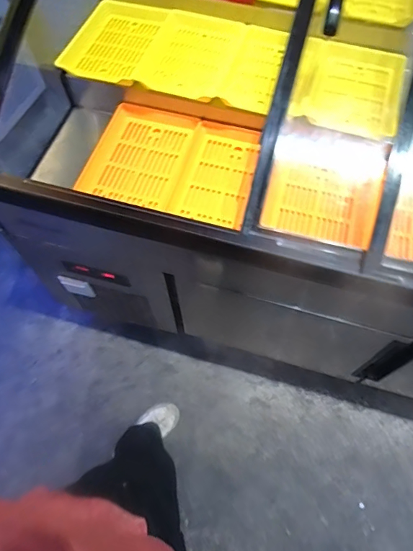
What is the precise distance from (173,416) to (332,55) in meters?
1.059

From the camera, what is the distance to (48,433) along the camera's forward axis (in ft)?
4.062

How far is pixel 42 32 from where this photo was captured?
3.809ft

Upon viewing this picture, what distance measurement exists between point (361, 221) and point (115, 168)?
1.881 ft

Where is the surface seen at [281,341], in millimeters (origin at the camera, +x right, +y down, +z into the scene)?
(221, 196, 1179)

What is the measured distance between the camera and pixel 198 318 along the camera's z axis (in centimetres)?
123.2

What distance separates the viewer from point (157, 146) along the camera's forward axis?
98.2 cm

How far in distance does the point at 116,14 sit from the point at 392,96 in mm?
700

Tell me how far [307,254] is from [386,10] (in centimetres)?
62.5

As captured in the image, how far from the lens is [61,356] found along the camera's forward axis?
4.392 feet

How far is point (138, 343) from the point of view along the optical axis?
135.2 cm

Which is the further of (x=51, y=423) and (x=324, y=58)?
(x=51, y=423)

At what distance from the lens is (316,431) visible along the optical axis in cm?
120.5

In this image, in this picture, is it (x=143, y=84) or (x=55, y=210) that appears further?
(x=143, y=84)

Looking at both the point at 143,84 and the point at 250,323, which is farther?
the point at 250,323

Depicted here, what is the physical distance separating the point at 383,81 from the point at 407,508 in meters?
1.123

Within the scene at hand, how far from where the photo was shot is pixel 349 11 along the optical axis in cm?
89.0

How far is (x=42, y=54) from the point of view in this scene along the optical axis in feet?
4.008

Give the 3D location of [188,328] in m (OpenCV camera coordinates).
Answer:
(-0.057, 0.169, 1.273)

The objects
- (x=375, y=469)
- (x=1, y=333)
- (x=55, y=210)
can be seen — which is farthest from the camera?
(x=1, y=333)

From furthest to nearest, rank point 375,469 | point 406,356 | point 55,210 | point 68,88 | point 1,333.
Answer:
point 1,333 > point 375,469 > point 68,88 > point 406,356 > point 55,210

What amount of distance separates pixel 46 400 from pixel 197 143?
920 millimetres

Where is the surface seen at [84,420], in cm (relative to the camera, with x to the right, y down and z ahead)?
(-37.6, 44.9, 125.3)
